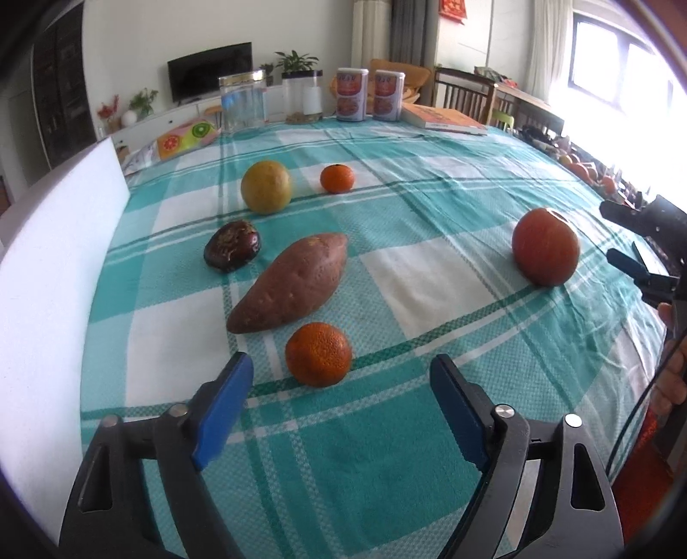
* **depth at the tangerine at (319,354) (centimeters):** 11.7
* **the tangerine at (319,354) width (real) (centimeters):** 3.2
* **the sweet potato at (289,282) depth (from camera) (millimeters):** 135
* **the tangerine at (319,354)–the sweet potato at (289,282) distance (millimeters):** 41
